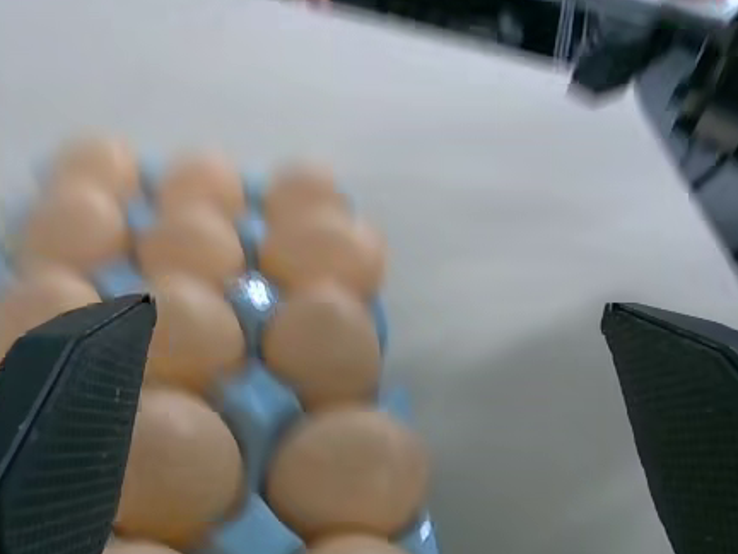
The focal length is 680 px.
which farther pixel <723, 105> vs pixel <60, 464> ... pixel <723, 105>
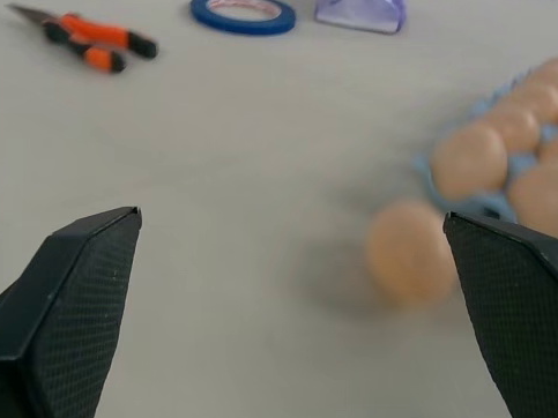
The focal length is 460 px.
which farther pixel <111, 58> vs pixel <530, 396> ... pixel <111, 58>
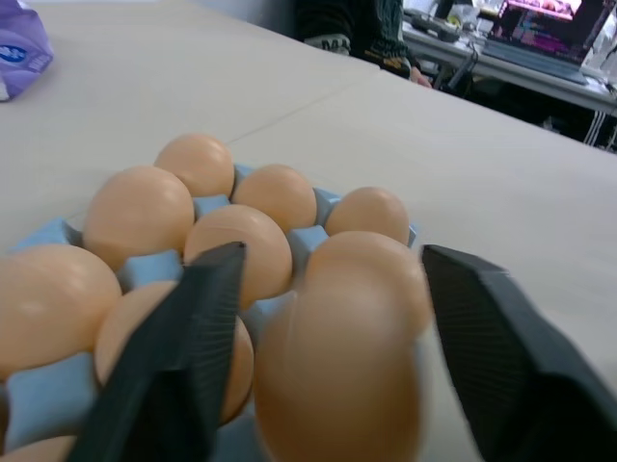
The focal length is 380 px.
which farther pixel <36, 102> vs pixel <190, 271> ... pixel <36, 102>
